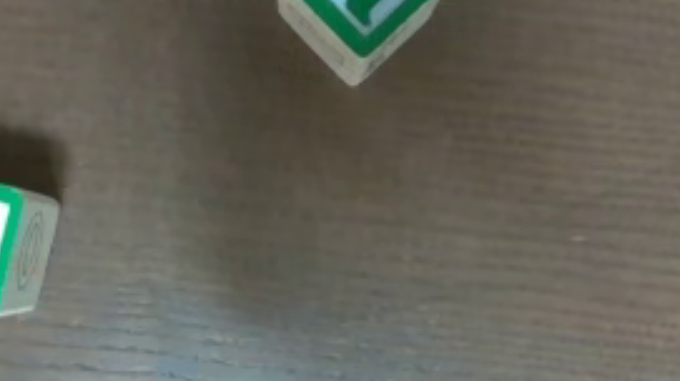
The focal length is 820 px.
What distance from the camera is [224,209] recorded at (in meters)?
0.214

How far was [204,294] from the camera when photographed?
212 mm

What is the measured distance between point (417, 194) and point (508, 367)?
0.169 ft

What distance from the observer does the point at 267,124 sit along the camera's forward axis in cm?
21.7

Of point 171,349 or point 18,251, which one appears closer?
point 18,251

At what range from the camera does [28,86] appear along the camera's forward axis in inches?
8.42

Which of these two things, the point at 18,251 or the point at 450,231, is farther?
the point at 450,231

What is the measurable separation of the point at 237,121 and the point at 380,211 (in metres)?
0.044

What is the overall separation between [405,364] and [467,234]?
0.125ft

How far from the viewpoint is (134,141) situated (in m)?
0.214

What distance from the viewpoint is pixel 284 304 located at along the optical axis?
21.3 centimetres

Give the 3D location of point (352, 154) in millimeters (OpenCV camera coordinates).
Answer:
(3, -9, 217)

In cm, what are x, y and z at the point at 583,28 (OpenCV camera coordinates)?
(6.3, -4.1, 22.4)

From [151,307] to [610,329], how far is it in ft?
0.398

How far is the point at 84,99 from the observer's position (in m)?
0.214

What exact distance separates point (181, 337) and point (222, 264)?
0.87 inches

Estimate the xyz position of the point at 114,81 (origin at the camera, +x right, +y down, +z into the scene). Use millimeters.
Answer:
(-60, -28, 215)

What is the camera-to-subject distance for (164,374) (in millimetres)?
210

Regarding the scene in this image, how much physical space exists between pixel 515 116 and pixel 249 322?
0.289 feet

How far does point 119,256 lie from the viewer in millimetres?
211
